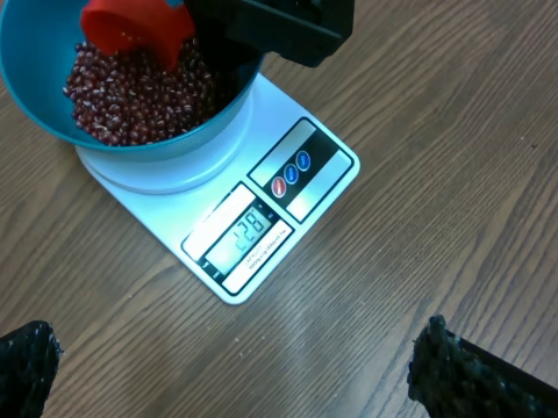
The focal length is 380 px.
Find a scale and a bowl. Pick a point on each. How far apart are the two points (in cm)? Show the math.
Scale: at (230, 201), depth ≈ 28.2 cm
Bowl: at (38, 30), depth ≈ 25.6 cm
Offset in the image plane ≈ 17.5 cm
Depth offset = 28.2 - 25.6 = 2.6 cm
Total distance = √(offset in the image plane² + depth offset²) = √(17.5² + 2.6²) = 17.7 cm
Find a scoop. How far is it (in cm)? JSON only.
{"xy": [124, 23], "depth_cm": 24.3}
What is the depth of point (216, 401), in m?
0.268
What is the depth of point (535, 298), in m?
0.280
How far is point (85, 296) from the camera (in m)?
0.288
